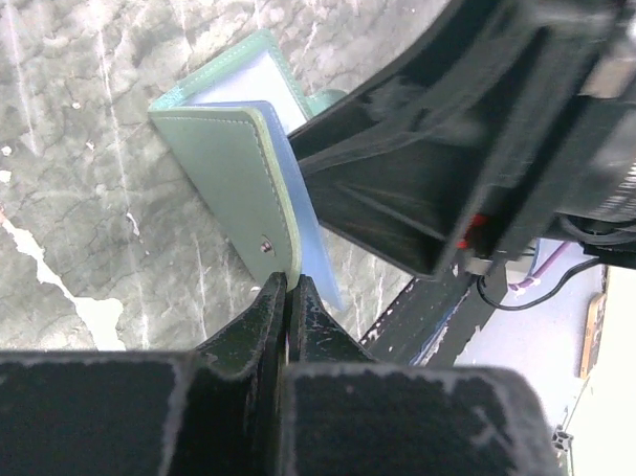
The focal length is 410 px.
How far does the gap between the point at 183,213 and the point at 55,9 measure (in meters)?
0.09

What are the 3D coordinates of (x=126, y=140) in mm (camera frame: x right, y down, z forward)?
(-78, -40, 166)

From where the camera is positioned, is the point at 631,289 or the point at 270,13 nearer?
the point at 270,13

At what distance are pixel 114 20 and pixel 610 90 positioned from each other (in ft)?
0.55

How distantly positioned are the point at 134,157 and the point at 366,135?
9.7 cm

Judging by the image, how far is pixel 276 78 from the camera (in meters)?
0.21

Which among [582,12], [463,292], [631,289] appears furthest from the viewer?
[631,289]

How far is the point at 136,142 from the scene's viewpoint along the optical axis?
16.9cm

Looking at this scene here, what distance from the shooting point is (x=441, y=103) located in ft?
0.37

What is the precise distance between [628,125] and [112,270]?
7.28 inches

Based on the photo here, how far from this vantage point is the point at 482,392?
3.2cm

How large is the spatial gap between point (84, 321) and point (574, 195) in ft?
0.61

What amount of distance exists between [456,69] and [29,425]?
11.9 centimetres

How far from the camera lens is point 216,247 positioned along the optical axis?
0.660 feet

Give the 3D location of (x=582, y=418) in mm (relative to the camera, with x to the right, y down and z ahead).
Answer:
(502, 345, 782)

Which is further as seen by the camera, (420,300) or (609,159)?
(420,300)

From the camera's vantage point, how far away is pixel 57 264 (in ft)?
0.51

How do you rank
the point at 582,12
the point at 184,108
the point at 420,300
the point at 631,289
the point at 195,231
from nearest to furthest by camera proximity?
1. the point at 582,12
2. the point at 184,108
3. the point at 195,231
4. the point at 420,300
5. the point at 631,289

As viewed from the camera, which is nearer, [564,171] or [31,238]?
[564,171]

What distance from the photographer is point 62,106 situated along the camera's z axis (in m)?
0.15

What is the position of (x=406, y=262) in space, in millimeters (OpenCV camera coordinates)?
(35, 10, 163)

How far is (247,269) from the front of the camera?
0.21 metres

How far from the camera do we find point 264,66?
0.20 m
